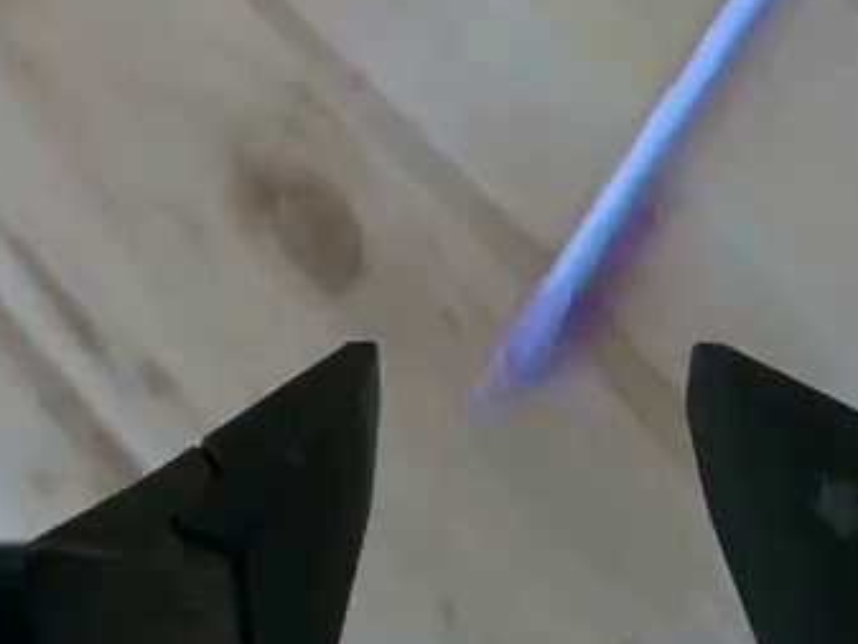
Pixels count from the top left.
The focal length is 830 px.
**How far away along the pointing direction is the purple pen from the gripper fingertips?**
5.6 cm

